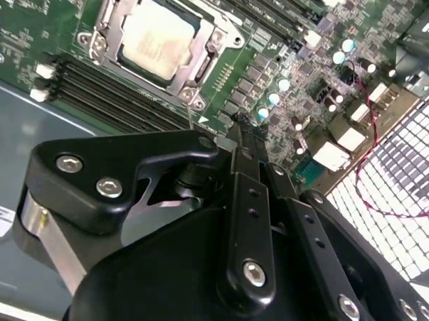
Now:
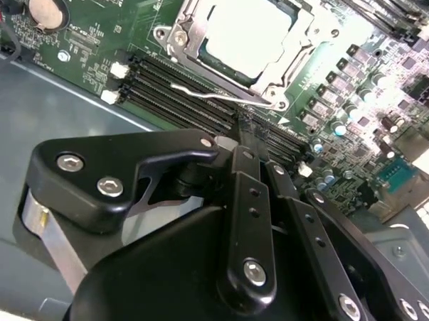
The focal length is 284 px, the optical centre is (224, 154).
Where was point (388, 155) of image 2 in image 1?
[298, 152]
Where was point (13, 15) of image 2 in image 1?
out of view
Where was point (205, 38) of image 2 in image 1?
[122, 44]
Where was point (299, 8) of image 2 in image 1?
[201, 19]
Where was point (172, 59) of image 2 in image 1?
[95, 62]
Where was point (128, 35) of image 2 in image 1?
[55, 40]
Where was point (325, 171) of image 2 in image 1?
hidden
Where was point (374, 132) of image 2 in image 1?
[286, 130]
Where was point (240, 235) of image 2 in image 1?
on the gripper
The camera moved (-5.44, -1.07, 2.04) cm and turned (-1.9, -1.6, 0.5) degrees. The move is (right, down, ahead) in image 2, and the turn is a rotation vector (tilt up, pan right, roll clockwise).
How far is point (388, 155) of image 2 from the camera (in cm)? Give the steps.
Match in image 1: (298, 152)
Lens distortion: small
Without the rotation = (298, 152) rotated by (1.9, 1.6, -0.5) degrees = (307, 142)
Shift in x = 307 - 388 = -81 px
Pixels from centre = 307 - 224 = 83 px
Depth = (focal length * move right - pixels from centre * move ahead) / shift = (284 * (-5.44) - 83 * 2.04) / (-81) = (-1544.96 - 169.32) / (-81) = -1714.28 / (-81) = 21.2 cm
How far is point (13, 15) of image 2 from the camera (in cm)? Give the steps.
Match in image 1: out of view, so can't triangulate
Estimated depth ~ 17.9 cm
